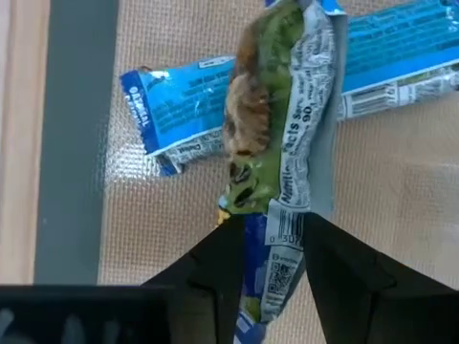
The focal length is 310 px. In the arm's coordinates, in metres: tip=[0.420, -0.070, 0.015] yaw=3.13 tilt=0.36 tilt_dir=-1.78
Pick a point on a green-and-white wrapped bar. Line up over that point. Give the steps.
Green-and-white wrapped bar: pixel (278, 162)
Where the gripper would land: (275, 229)
Error right in the image ≈ 0.000 m
Error up in the image ≈ 0.024 m
Image right, in the arm's axes = (cos(yaw), sin(yaw)) = (cos(3.13), sin(3.13)) = (-1.000, 0.012)
Image up, in the arm's axes = (-sin(yaw), cos(yaw)) = (-0.012, -1.000)
Move = error right * image right + error up * image up = 0.000 * (-1.000, 0.012) + 0.024 * (-0.012, -1.000) = (0.000, -0.024) m
Target = tip + move = (0.420, -0.070) + (0.000, -0.024) = (0.420, -0.094) m
Distance to move = sqrt(0.000^2 + (-0.024)^2) = 0.024 m
Lined up already (within 0.02 m)? 0.024 >= 0.02, so no
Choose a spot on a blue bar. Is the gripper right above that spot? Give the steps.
Blue bar: pixel (393, 53)
Where the gripper would land: (275, 229)
Error right in the image ≈ 0.042 m
Error up in the image ≈ 0.062 m
Image right, in the arm's axes = (cos(yaw), sin(yaw)) = (cos(3.13), sin(3.13)) = (-1.000, 0.012)
Image up, in the arm's axes = (-sin(yaw), cos(yaw)) = (-0.012, -1.000)
Move = error right * image right + error up * image up = 0.042 * (-1.000, 0.012) + 0.062 * (-0.012, -1.000) = (-0.043, -0.061) m
Target = tip + move = (0.420, -0.070) + (-0.043, -0.061) = (0.377, -0.131) m
Distance to move = sqrt((-0.043)^2 + (-0.061)^2) = 0.075 m
Lined up (within 0.02 m)? 0.075 >= 0.02, so no
